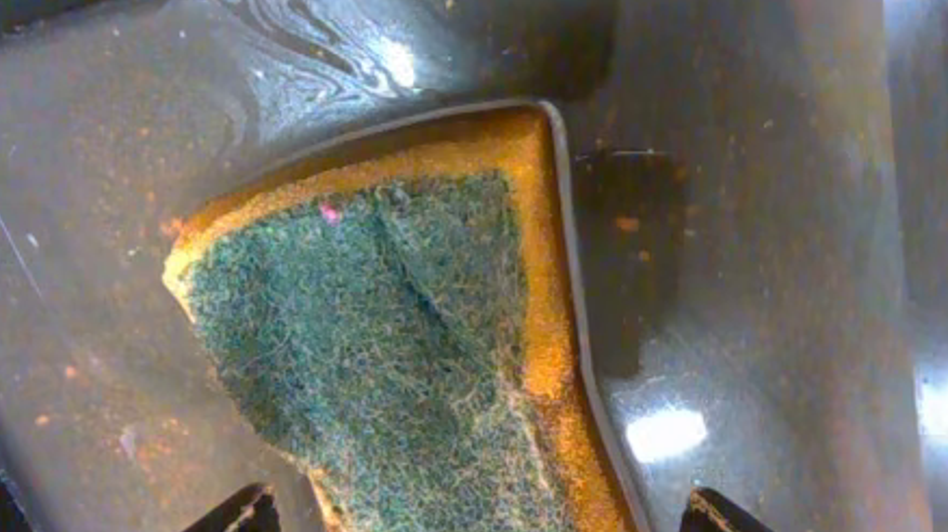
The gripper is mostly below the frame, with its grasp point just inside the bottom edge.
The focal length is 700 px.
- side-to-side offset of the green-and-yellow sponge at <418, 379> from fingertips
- Left: 0.7 cm.
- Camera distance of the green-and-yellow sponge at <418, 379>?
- 9.1 cm.
